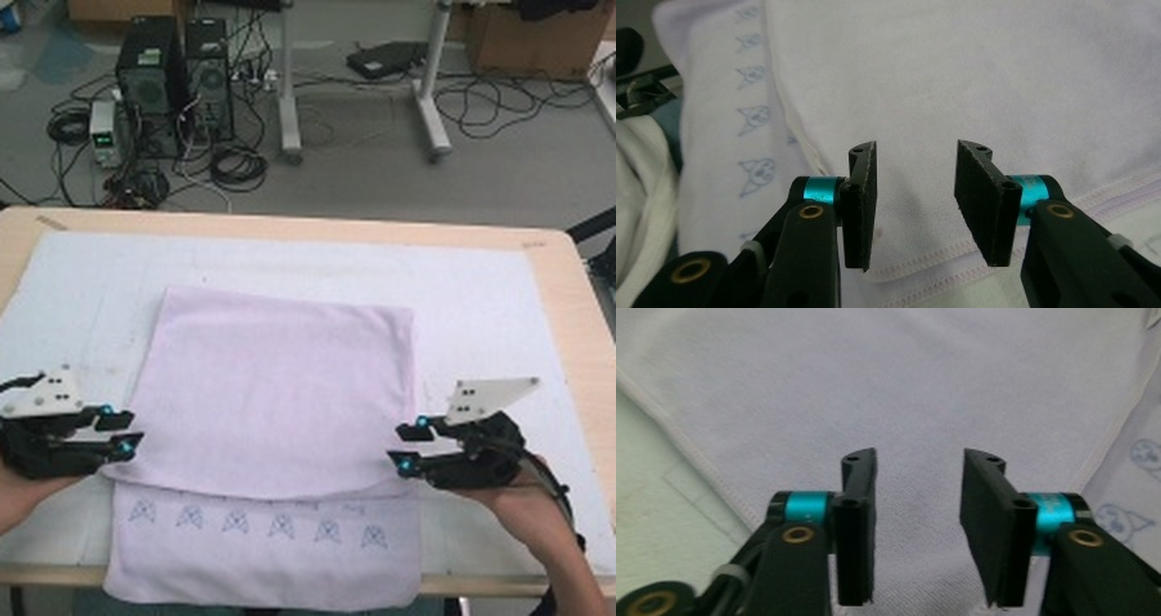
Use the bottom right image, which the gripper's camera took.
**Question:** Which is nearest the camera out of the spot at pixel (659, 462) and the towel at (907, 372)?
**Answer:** The spot at pixel (659, 462).

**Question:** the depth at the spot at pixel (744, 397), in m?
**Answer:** 0.198 m.

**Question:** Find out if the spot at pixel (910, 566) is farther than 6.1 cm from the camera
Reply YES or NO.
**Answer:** YES.

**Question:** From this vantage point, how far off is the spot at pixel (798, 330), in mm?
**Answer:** 236 mm.

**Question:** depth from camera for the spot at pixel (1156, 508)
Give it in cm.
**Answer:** 17.3 cm.

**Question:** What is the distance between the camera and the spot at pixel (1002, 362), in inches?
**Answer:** 9.1 in.

